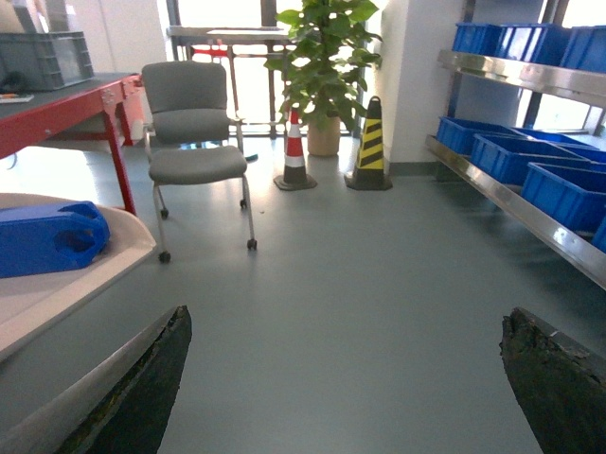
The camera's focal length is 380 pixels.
1. Work out how far left or right the tray at pixel (58, 288) is from the claw.
Options: right 7.7 in | left 7.7 in
left 7.7 in
2. How far ahead, along the approach direction, is the tray at pixel (58, 288) from the gripper fingers?
Options: 3.0 in | 1.6 in | 5.5 in
5.5 in
